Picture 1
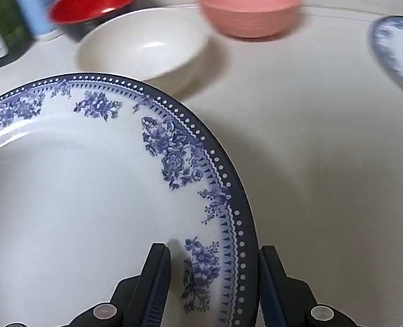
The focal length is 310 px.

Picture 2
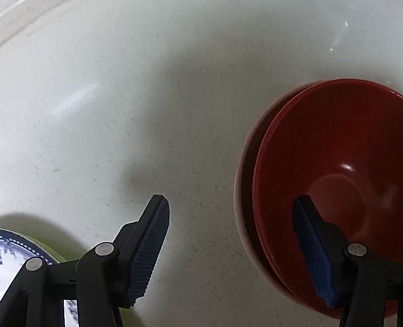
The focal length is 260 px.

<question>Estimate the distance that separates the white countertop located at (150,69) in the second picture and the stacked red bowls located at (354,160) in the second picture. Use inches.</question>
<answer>7.1</answer>
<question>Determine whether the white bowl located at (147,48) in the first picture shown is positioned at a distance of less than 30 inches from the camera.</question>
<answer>Yes</answer>
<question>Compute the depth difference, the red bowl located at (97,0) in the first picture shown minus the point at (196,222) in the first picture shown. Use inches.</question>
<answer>9.0</answer>
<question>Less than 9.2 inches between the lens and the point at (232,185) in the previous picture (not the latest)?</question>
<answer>Yes</answer>
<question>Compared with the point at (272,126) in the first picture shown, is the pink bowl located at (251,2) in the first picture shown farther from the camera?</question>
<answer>Yes</answer>
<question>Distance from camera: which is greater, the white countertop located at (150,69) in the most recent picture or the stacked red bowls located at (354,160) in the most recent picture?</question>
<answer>white countertop</answer>
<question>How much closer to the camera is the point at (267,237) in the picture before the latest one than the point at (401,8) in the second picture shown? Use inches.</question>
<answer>1.6</answer>
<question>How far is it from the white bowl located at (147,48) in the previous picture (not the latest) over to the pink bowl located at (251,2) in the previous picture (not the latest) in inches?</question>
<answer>5.8</answer>
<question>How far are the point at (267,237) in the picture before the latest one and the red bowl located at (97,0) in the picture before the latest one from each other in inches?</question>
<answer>13.7</answer>
